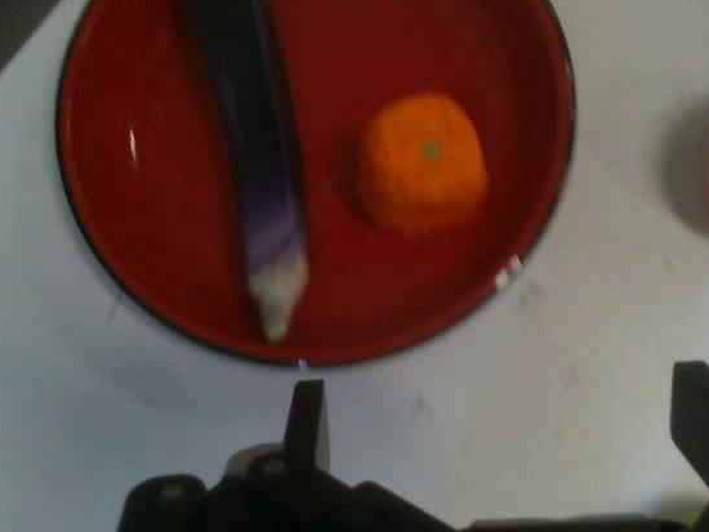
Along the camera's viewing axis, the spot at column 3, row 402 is 379 millimeters out.
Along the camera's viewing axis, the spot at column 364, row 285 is 381 millimeters out.
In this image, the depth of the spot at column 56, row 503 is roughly 369 millimeters.
